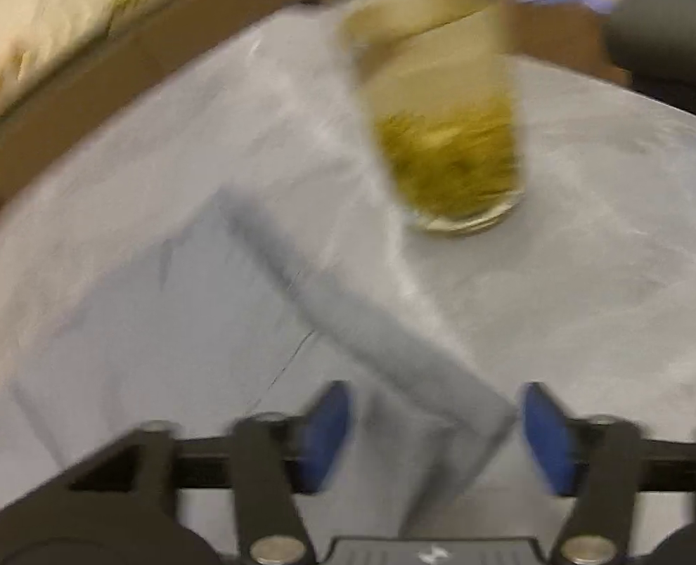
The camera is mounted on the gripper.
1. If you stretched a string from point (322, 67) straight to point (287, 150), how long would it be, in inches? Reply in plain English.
The distance separating point (322, 67) and point (287, 150) is roughly 4.2 inches.
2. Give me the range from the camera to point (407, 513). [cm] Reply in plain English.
The camera sees point (407, 513) at a depth of 14.7 centimetres.
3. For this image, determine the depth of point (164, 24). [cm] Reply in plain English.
Point (164, 24) appears at a camera distance of 132.7 centimetres.
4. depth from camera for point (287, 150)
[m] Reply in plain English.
In this image, the depth of point (287, 150) is roughly 0.313 metres.
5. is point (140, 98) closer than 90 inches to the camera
Yes.
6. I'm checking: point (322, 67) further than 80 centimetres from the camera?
No.
